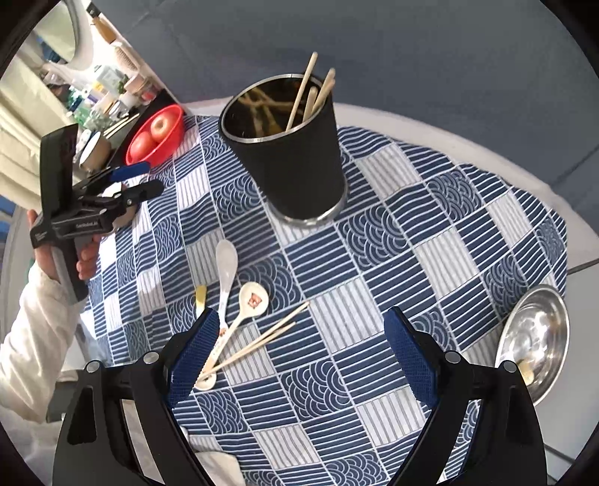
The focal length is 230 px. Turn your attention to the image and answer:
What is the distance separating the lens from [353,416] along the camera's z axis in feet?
0.72

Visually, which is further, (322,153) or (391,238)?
(391,238)

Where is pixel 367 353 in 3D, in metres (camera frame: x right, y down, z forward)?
(0.081, 0.122, 0.239)

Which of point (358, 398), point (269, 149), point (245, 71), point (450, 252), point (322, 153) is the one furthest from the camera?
point (245, 71)

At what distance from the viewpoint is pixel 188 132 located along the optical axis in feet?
1.44

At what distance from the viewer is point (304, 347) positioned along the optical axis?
0.851 ft

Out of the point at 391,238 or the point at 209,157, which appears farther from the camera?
the point at 209,157

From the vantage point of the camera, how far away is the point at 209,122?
0.43 m

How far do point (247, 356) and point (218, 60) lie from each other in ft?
1.71

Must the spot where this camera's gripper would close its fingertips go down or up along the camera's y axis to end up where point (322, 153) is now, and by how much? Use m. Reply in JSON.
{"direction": "up", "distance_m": 0.122}

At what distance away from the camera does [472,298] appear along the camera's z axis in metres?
0.22

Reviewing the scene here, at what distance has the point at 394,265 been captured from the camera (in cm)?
26.2

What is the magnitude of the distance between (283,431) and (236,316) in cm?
17.2

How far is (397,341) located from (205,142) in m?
0.47

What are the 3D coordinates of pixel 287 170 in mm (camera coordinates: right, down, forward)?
(-10, -69, 195)

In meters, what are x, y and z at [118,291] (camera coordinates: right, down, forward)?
(-0.369, 0.086, 0.362)

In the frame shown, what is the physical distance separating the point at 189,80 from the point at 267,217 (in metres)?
0.43

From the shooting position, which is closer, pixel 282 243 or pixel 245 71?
pixel 282 243

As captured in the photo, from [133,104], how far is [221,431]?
0.82 meters

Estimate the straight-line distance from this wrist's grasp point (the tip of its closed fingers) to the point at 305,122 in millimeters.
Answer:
133

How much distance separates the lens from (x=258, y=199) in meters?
0.33

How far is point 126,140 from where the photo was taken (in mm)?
440

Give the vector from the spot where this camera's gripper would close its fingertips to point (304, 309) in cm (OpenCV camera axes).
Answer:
(0.7, 3.7, 14.4)

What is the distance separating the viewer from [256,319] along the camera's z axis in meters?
0.28

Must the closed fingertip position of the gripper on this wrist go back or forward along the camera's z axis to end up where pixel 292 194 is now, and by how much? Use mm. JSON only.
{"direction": "forward", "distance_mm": 107}

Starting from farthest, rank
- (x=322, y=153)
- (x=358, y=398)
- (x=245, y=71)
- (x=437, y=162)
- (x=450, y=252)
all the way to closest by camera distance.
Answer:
(x=245, y=71) > (x=437, y=162) > (x=450, y=252) > (x=358, y=398) > (x=322, y=153)

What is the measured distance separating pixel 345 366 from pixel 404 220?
0.637ft
